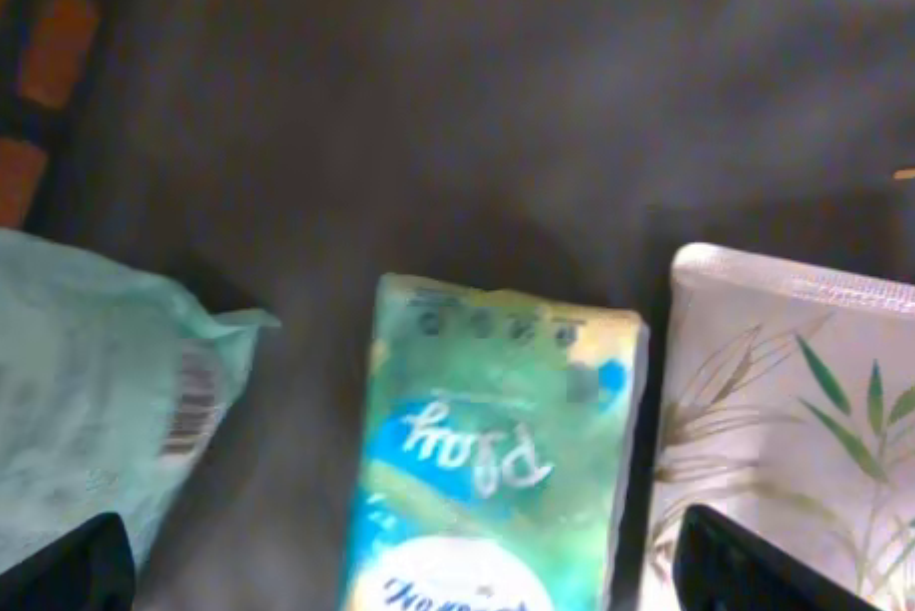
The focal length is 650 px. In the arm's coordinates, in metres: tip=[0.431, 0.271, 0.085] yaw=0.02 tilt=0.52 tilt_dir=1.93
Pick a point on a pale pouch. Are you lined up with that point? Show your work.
Pale pouch: at (27, 435)
Where the gripper would land: (431, 499)
Offset right in the image ≈ -0.071 m
Offset up in the image ≈ 0.012 m
Image right, in the arm's axes = (cos(yaw), sin(yaw)) = (cos(0.02), sin(0.02)) = (1.000, 0.020)
Image up, in the arm's axes = (-sin(yaw), cos(yaw)) = (-0.020, 1.000)
Move = offset right × image right + offset up × image up = -0.071 × (1.000, 0.020) + 0.012 × (-0.020, 1.000) = (-0.071, 0.011) m
Goal = tip + move = (0.431, 0.271) + (-0.071, 0.011) = (0.360, 0.282) m
Distance to move = √((-0.071)² + 0.011²) = 0.072 m
Lined up (within 0.02 m)? 0.072 ≥ 0.02, so no
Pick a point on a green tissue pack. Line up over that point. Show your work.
Green tissue pack: at (497, 477)
Where the gripper would land: (431, 499)
Offset right in the image ≈ 0.012 m
Offset up in the image ≈ 0.005 m
Image right, in the arm's axes = (cos(yaw), sin(yaw)) = (cos(0.02), sin(0.02)) = (1.000, 0.020)
Image up, in the arm's axes = (-sin(yaw), cos(yaw)) = (-0.020, 1.000)
Move = offset right × image right + offset up × image up = 0.012 × (1.000, 0.020) + 0.005 × (-0.020, 1.000) = (0.012, 0.005) m
Goal = tip + move = (0.431, 0.271) + (0.012, 0.005) = (0.443, 0.276) m
Distance to move = √(0.012² + 0.005²) = 0.013 m
Lined up already (within 0.02 m)? 0.013 < 0.02, so yes
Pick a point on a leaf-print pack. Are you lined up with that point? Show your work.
Leaf-print pack: at (825, 453)
Where the gripper would land: (431, 499)
Offset right in the image ≈ 0.070 m
Offset up in the image ≈ 0.011 m
Image right, in the arm's axes = (cos(yaw), sin(yaw)) = (cos(0.02), sin(0.02)) = (1.000, 0.020)
Image up, in the arm's axes = (-sin(yaw), cos(yaw)) = (-0.020, 1.000)
Move = offset right × image right + offset up × image up = 0.070 × (1.000, 0.020) + 0.011 × (-0.020, 1.000) = (0.070, 0.012) m
Goal = tip + move = (0.431, 0.271) + (0.070, 0.012) = (0.501, 0.283) m
Distance to move = √(0.070² + 0.012²) = 0.071 m
Lined up (within 0.02 m)? 0.071 ≥ 0.02, so no
